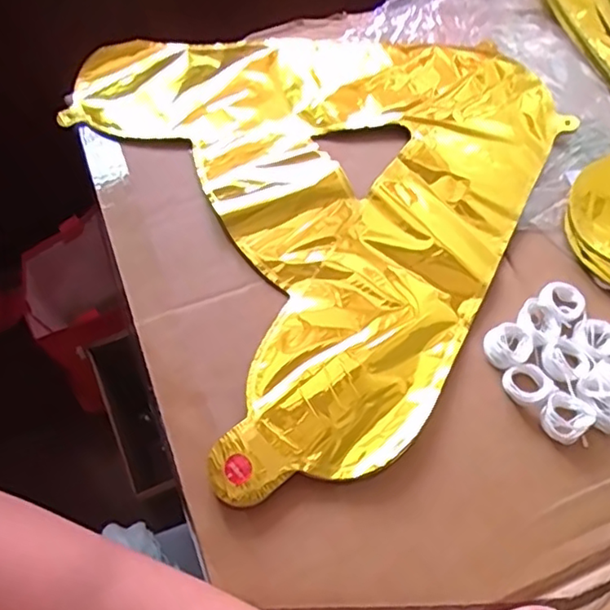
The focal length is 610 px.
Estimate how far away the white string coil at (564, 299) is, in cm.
39.3
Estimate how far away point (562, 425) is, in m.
0.354
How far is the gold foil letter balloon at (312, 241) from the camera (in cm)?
44.7
